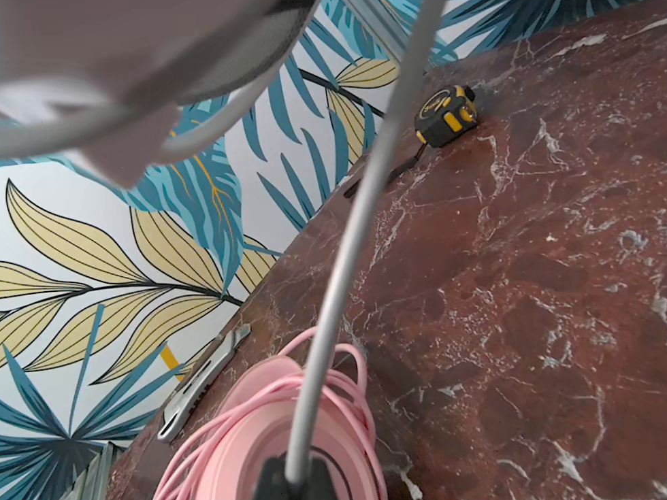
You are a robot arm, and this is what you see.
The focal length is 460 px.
If the gripper closed right now aiming at the tape measure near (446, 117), on which side of the tape measure, from the camera's view, would the gripper close, left or right?
A) left B) right
A)
Pushing the tape measure from its left side in the image, would it travel toward the middle or the edge of the photo?
A) the edge B) the middle
A)
